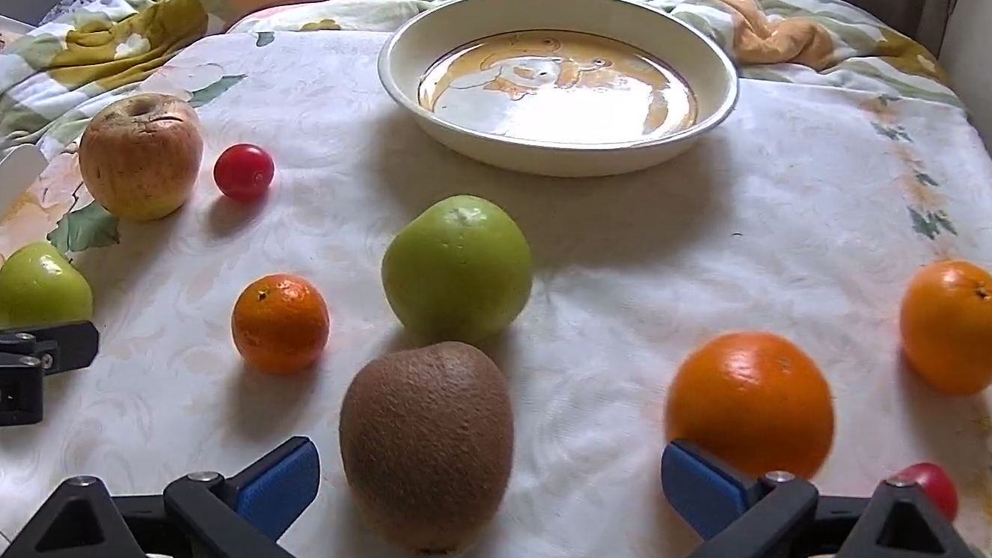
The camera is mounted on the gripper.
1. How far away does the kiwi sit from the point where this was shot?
144 millimetres
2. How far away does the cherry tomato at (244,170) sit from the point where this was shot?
243 millimetres
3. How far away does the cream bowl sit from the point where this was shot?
322 millimetres
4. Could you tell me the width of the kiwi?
48 millimetres
